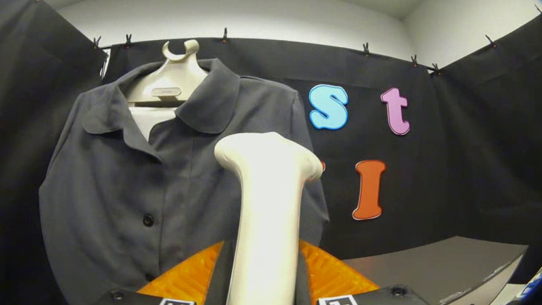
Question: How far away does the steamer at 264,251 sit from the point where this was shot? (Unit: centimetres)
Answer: 11.0

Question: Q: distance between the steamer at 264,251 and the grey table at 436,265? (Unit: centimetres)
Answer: 58.7

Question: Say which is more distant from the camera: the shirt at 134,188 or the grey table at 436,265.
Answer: grey table

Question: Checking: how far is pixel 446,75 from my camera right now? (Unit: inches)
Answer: 45.8

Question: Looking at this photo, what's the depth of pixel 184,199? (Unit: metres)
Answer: 0.265

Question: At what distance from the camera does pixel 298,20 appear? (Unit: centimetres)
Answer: 184.5

